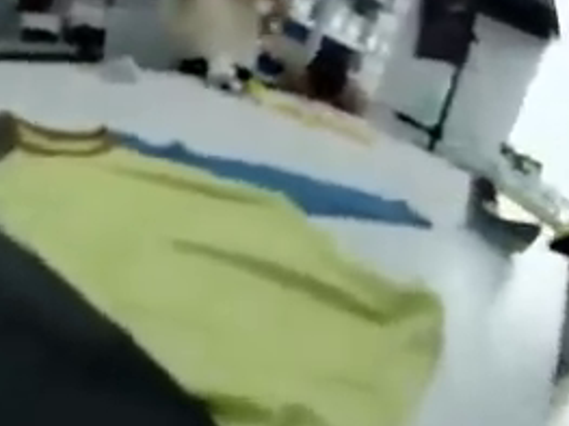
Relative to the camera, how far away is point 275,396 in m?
0.196

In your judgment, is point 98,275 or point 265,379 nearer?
point 265,379

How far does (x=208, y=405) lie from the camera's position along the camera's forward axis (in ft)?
0.592

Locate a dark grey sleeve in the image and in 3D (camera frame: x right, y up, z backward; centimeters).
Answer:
(22,396), at (-10.0, -6.8, -14.5)

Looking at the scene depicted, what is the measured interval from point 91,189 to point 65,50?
6.797 feet

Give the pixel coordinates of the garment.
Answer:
(130, 331)

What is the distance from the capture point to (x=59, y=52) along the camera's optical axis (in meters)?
1.993

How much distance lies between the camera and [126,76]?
978 millimetres

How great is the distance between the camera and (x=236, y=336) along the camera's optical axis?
0.798 feet

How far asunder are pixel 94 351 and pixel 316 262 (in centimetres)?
21.3

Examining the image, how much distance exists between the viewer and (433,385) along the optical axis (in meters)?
0.286

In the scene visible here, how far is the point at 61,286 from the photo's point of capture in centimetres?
21.7

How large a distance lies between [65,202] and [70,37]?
7.652 feet

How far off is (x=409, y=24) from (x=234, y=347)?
5.447 meters

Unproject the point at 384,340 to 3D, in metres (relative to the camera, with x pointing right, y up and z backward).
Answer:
(0.070, -0.083, -0.302)

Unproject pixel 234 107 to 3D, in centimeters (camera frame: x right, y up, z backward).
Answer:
(-10.5, 24.6, -104.3)

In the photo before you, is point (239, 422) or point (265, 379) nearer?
point (239, 422)

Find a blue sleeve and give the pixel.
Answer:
(282, 182)

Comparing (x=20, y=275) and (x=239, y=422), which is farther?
(x=20, y=275)

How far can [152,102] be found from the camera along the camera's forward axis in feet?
2.646
